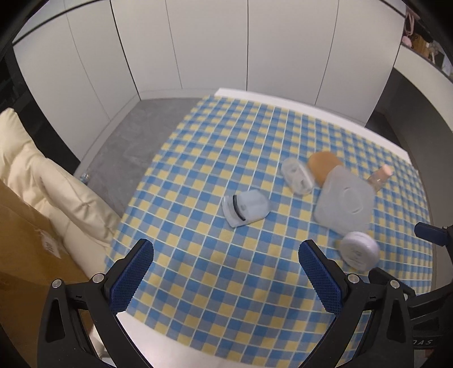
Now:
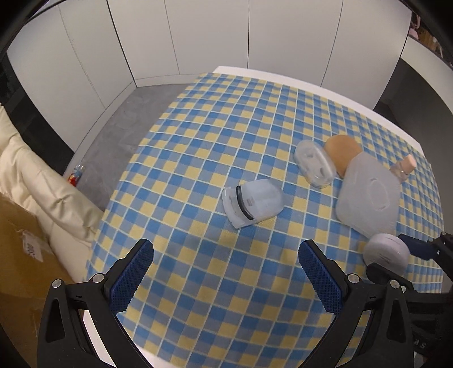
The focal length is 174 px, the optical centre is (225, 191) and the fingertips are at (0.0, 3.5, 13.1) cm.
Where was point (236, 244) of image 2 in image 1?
[232, 240]
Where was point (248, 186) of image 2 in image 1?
[242, 195]
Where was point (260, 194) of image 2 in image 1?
[251, 202]
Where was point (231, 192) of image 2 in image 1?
[228, 199]
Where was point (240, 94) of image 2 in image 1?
[237, 117]
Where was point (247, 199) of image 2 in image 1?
[241, 206]
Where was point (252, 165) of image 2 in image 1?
[245, 178]
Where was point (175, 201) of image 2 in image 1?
[184, 207]
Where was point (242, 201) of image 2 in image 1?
[237, 207]
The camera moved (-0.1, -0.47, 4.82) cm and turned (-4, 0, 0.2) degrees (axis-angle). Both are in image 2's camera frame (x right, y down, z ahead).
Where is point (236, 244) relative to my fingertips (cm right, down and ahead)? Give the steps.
In image 1: (232, 240)
Lens distortion: small
Without the rotation = (232, 240) rotated by (4, 0, -0.2) degrees = (232, 227)
Shift in y = 227 - 244 = -17 px
Pixels from centre = 227 - 191 = 36 px
Depth = (focal length · move down - pixels from centre · move ahead) / shift = (174 · (-0.47) - 36 · 4.82) / (-17) = (-81.78 - 173.52) / (-17) = -255.3 / (-17) = 15.0 cm
Right of the camera ≈ 1.0 cm
Down from the camera ≈ 4.8 cm
Offset = (right, down, depth) - fingertips = (1.0, 4.8, 15.0) - (0.0, 3.5, 13.1) = (1.0, 1.3, 1.9) cm
Would the fingertips close on that exact spot? no
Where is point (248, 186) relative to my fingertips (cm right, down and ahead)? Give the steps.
In image 1: (242, 195)
Lens distortion: small
Without the rotation = (242, 195) rotated by (4, 0, -0.2) degrees = (242, 183)
Shift in x = 242 - 248 = -6 px, too small to triangulate
Estimated depth ≈ 15.7 cm
Right of the camera = (x - centre x) · depth / focal length = (248 - 225) · 15.7 / 174 = 2.1 cm
Down from the camera = (y - centre y) · depth / focal length = (186 - 191) · 15.7 / 174 = -0.5 cm
Offset = (right, down, depth) - fingertips = (2.1, -0.5, 15.7) - (0.0, 3.5, 13.1) = (2.1, -4.0, 2.6) cm
Would the fingertips close on that exact spot? no
